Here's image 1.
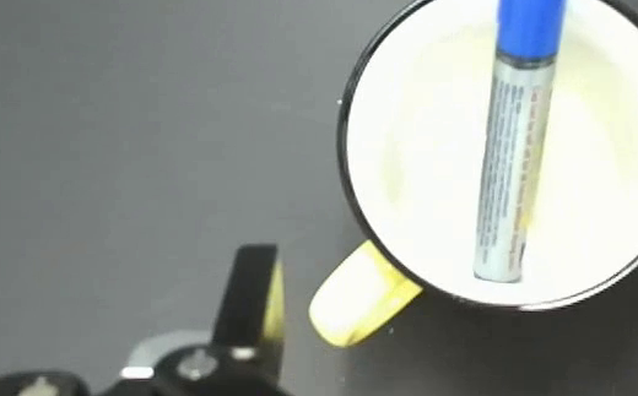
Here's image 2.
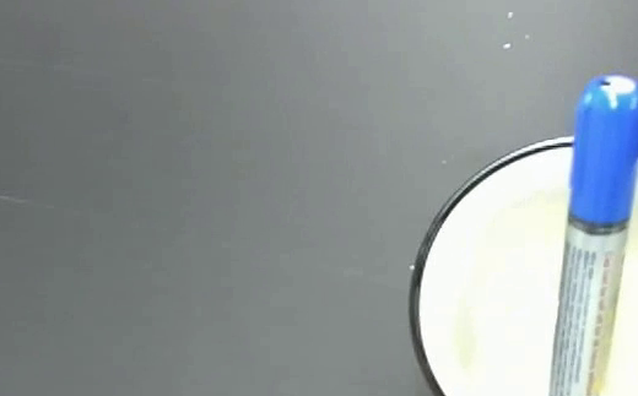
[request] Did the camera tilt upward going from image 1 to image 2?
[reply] yes
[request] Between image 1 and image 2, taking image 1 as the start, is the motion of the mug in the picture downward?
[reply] yes
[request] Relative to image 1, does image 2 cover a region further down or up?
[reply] up
